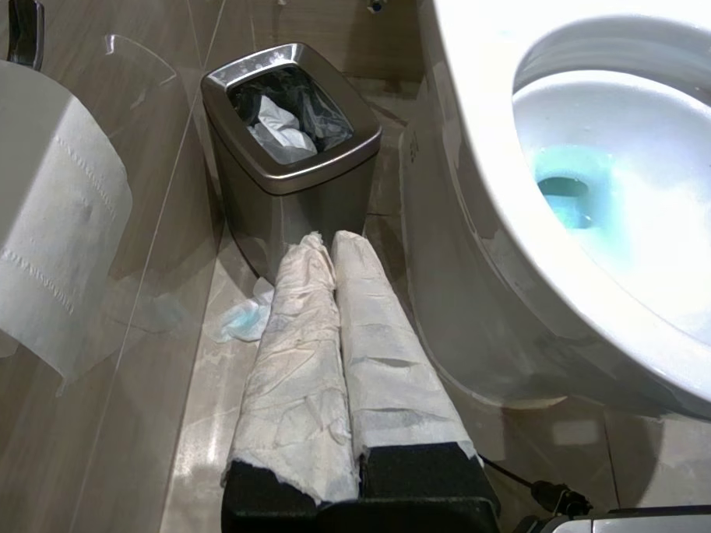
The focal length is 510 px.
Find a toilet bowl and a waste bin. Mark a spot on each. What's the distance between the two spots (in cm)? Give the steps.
Toilet bowl: at (589, 139), depth ~ 62.7 cm
Waste bin: at (295, 192), depth ~ 62.1 cm
Gap in the image plane ~ 37.3 cm
Depth gap = 62.7 - 62.1 = 0.6 cm
Straight-line distance = sqrt(gap in the image plane**2 + depth gap**2) = sqrt(37.3**2 + 0.6**2) = 37.3 cm
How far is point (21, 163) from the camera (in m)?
0.198
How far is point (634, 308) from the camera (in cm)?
36.9
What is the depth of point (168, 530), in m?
0.699
